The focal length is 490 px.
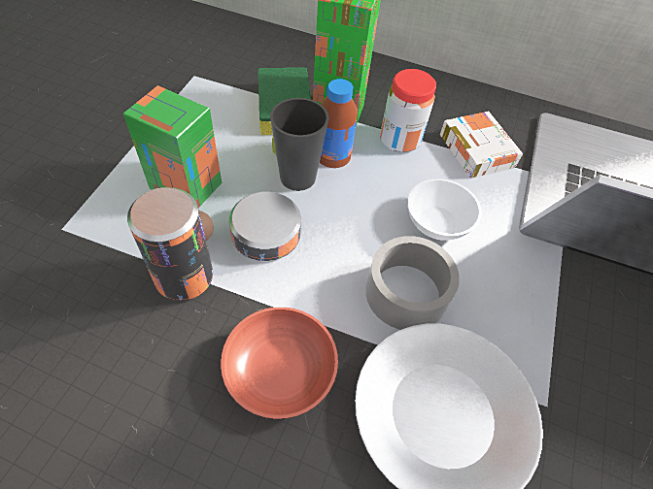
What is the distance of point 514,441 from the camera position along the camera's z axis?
463 millimetres

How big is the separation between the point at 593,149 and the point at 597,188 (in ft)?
1.133

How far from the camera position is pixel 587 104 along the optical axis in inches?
35.88

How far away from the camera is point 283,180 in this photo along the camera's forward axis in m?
0.636

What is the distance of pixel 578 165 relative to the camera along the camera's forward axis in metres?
0.685

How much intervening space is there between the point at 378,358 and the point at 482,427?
0.118 m

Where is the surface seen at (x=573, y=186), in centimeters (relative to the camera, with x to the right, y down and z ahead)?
(33.0, -7.7, 65.9)

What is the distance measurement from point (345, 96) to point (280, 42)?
12.51 inches

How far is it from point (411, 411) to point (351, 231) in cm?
22.8

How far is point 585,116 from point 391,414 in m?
0.577

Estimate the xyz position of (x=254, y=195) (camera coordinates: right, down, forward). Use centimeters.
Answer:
(-8.8, -6.0, 58.5)

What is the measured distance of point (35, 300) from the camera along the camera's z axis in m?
0.525

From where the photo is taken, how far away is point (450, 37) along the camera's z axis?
2.990 feet

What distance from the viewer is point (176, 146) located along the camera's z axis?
0.518 m

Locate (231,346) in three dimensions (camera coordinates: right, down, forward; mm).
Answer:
(-96, 104, 488)

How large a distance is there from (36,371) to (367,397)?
33.3 centimetres

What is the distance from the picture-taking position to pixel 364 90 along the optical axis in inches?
27.94

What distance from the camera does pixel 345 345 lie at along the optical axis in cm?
52.0
